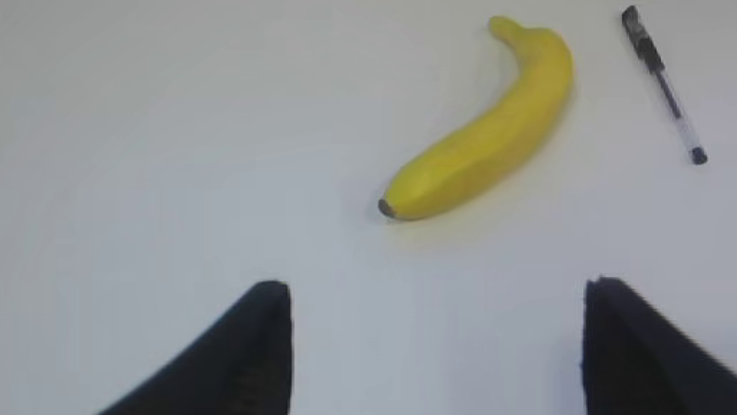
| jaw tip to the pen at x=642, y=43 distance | 17.6 in |
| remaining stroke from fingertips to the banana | 11.4 in |
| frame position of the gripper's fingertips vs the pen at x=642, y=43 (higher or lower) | lower |
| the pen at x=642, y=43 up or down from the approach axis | down |
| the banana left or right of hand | right |
